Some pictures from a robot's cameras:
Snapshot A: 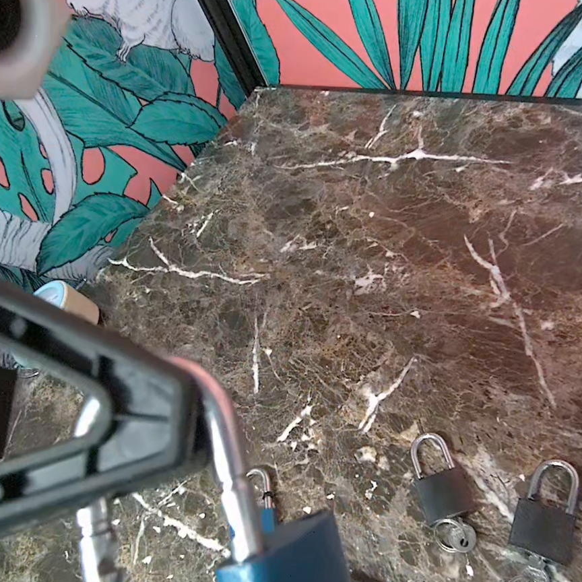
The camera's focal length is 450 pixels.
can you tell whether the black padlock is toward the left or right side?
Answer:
Right.
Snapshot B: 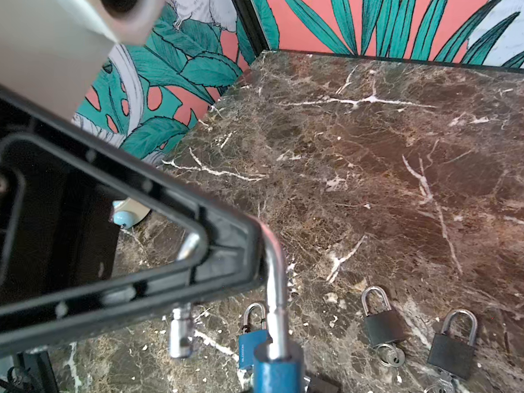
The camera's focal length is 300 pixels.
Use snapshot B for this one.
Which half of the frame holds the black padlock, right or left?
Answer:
Right.
